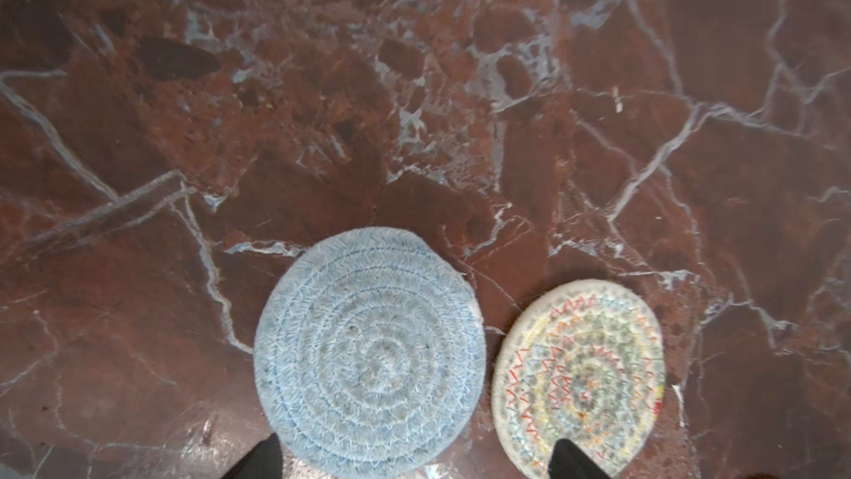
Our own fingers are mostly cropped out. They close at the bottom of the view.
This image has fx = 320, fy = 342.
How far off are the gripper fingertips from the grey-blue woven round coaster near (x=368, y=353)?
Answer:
The grey-blue woven round coaster near (x=368, y=353) lies roughly 5.6 cm from the fingertips.
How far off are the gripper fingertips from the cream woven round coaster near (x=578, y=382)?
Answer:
The cream woven round coaster near (x=578, y=382) lies roughly 11.3 cm from the fingertips.
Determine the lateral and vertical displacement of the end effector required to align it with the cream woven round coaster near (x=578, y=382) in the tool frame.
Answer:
To line the gripper up with the cream woven round coaster near (x=578, y=382) in its own frame, it should move 8.7 cm right and 3.3 cm down.
